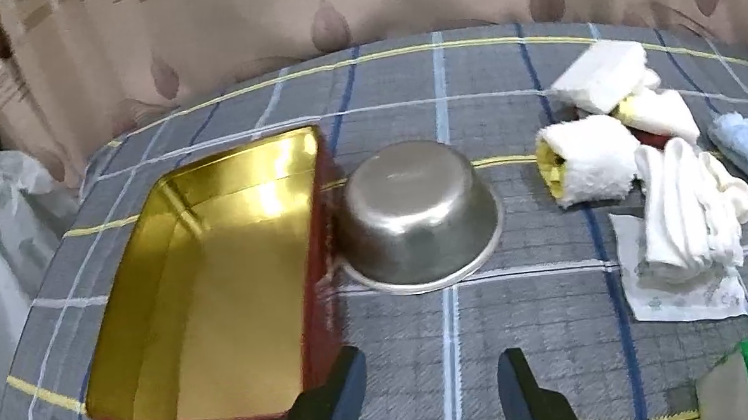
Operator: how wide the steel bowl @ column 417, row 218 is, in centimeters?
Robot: 10.7 centimeters
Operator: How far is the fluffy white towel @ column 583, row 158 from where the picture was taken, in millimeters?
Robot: 244 millimeters
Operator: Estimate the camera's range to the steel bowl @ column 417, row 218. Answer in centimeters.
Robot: 23.6 centimeters
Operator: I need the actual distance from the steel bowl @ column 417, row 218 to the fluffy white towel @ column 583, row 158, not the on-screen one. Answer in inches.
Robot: 4.7 inches
